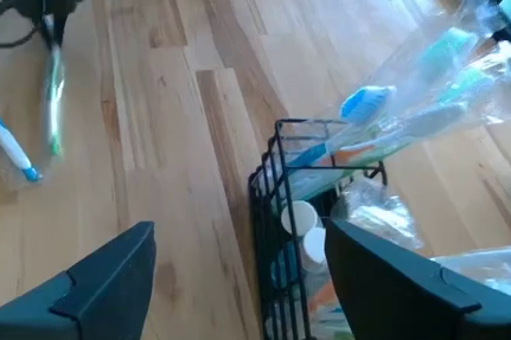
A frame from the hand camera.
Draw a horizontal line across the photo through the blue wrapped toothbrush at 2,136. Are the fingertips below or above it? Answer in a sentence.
The fingertips appear below the blue wrapped toothbrush at 2,136 in the photo.
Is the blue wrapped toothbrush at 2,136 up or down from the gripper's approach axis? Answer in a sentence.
Move the gripper down.
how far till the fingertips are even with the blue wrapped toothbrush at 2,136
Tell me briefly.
About 23.9 centimetres along the axis.
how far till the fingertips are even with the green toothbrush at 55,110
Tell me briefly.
About 27.5 centimetres along the axis.
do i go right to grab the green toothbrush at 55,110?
Nope.
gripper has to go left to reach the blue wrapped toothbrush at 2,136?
Yep.
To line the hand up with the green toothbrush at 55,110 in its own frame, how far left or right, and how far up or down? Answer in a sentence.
Shift 16.4 centimetres left and 2.4 centimetres down.
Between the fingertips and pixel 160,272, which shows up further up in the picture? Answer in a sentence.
The fingertips are further up in the picture.
